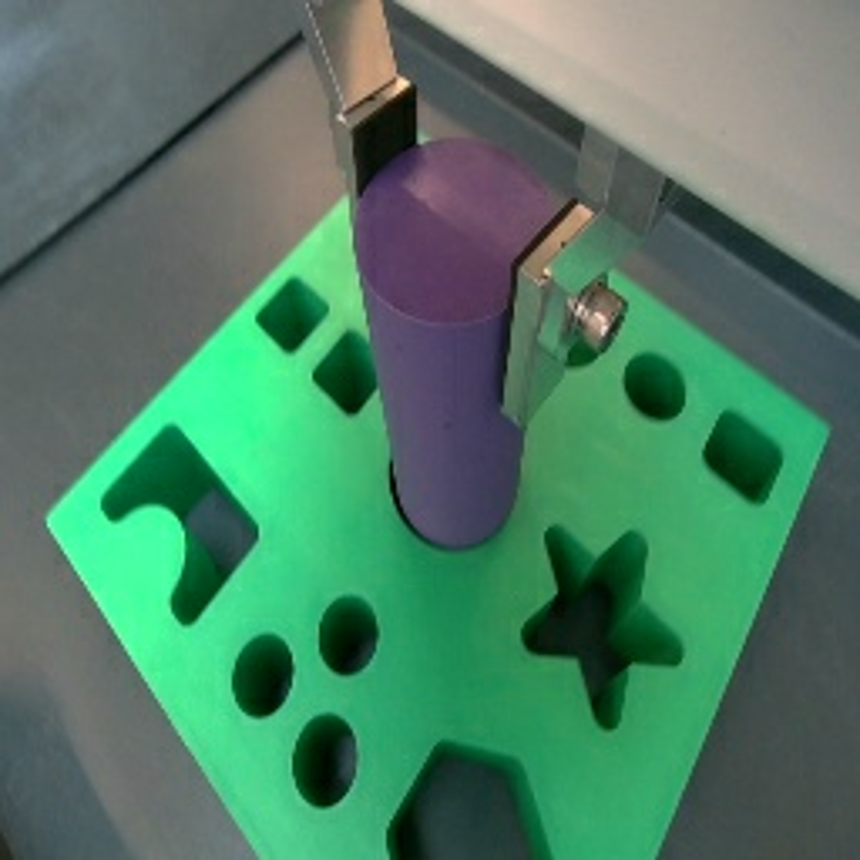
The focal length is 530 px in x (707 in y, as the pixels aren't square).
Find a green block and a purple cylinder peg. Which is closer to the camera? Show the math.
Green block: pixel (283, 650), depth ≈ 20.6 cm
Purple cylinder peg: pixel (441, 233), depth ≈ 12.5 cm
Comparison: 12.5 < 20.6
Answer: purple cylinder peg
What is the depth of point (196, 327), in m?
0.31
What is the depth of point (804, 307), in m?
0.30
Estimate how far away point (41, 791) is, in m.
0.22
